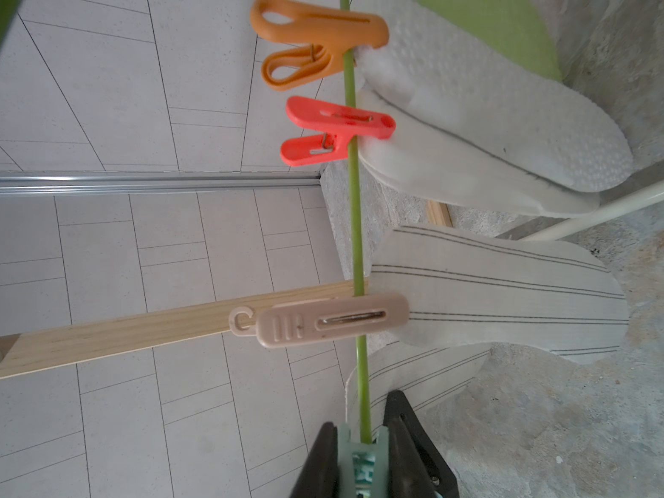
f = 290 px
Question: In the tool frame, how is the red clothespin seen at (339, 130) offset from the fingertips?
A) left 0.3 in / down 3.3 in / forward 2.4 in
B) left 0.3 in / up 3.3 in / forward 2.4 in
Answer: B

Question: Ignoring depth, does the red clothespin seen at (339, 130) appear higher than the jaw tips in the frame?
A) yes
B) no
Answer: A

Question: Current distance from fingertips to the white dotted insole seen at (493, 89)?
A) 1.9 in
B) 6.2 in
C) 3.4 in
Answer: B

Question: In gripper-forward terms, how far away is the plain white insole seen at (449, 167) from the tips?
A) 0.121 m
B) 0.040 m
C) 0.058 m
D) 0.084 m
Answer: D

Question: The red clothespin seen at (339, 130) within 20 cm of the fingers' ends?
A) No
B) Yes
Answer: B

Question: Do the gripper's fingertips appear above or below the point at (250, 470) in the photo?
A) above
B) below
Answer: A

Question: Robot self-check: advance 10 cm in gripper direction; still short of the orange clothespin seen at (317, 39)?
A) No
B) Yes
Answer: A

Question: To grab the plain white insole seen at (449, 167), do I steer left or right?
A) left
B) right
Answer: B

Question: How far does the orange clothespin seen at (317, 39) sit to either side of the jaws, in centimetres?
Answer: left 1.8 cm

